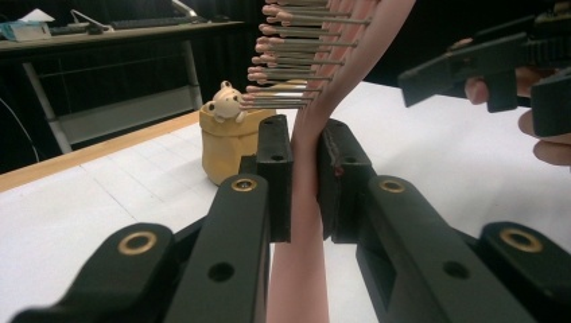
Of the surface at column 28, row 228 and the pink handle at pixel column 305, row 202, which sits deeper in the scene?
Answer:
surface at column 28, row 228
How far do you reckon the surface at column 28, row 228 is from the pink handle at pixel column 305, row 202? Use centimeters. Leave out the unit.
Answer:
28.8
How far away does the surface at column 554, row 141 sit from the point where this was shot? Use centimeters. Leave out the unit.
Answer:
19.8
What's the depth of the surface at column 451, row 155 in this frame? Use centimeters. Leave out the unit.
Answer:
34.9
